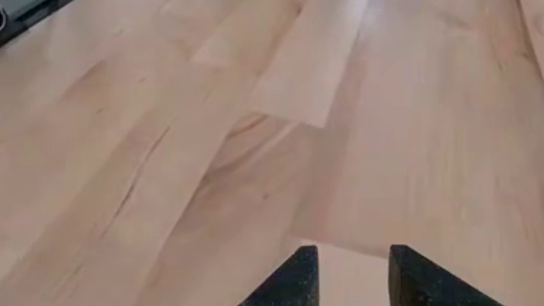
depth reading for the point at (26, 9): 30.5 cm
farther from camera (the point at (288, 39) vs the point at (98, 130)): the point at (288, 39)
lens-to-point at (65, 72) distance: 27.1 cm
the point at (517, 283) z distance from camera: 18.5 cm
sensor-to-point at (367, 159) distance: 23.7 cm
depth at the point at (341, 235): 19.8 cm
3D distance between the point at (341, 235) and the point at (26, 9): 24.2 cm
